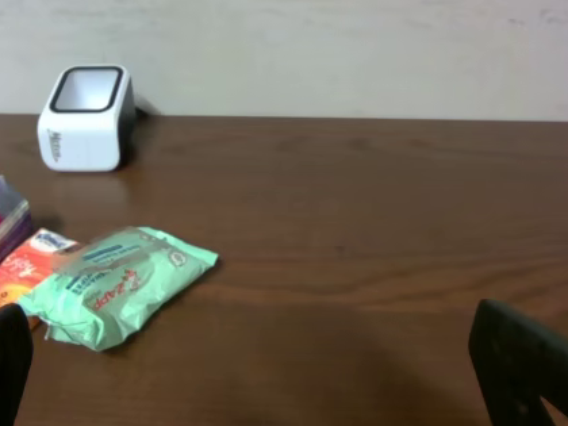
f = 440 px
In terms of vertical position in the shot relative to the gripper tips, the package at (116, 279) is further up.
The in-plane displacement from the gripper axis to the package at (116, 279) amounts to 3.4 in left and 4.4 in down.
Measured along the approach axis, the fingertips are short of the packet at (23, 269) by 7.4 in.
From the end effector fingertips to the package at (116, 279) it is 8.7 in.
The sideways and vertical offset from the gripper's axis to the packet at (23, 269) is 6.3 in left and 4.5 in down.
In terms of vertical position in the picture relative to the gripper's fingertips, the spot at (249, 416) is further down.
